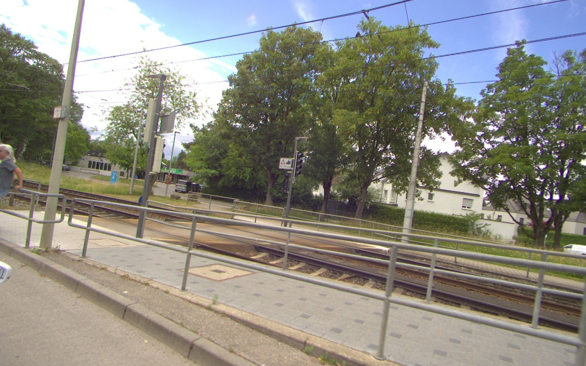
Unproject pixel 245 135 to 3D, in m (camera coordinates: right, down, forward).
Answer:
(-3.60, -3.97, 22.14)

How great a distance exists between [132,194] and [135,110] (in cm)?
721

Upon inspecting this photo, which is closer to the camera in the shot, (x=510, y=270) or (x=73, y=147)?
(x=510, y=270)

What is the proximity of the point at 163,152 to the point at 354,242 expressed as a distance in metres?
8.01

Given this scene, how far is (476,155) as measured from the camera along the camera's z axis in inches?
808

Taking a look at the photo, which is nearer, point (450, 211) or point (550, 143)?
point (550, 143)

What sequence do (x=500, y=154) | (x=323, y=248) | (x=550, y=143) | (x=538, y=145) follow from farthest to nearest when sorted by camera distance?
(x=500, y=154) → (x=538, y=145) → (x=550, y=143) → (x=323, y=248)

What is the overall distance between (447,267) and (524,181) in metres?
12.9

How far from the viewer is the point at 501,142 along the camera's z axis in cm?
2113

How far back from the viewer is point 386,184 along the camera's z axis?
48.3 m

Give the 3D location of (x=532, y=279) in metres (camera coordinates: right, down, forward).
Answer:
(7.42, 2.65, 9.37)

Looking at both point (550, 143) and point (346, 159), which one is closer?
point (550, 143)

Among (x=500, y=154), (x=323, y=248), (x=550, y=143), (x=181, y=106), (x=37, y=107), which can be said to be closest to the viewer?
(x=323, y=248)

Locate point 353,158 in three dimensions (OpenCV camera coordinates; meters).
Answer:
(3.69, -1.97, 18.70)

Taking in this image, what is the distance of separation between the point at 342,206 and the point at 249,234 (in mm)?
26864

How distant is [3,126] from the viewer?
116 ft

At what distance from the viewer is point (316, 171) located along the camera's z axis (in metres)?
21.6

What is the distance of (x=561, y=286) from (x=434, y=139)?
38.3 ft

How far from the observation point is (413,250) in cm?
1294

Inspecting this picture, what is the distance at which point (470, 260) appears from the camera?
12.7 meters

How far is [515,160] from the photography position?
1874 cm

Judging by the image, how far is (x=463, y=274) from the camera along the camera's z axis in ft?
30.2

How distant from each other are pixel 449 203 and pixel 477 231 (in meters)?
4.92
